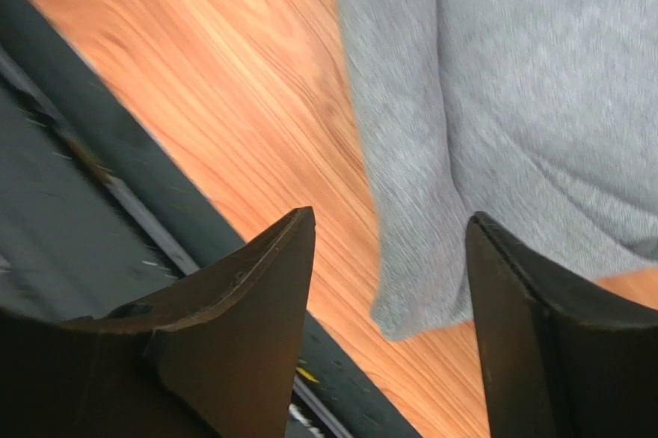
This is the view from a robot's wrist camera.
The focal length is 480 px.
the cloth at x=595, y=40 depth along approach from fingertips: 105 mm
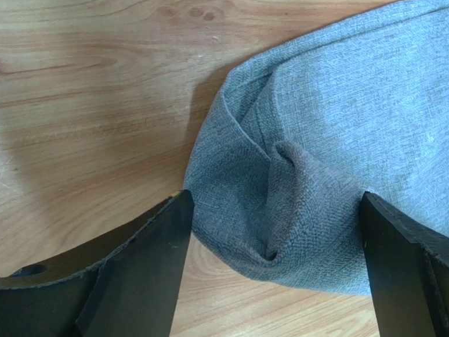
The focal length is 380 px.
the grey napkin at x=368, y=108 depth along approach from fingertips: 65 mm
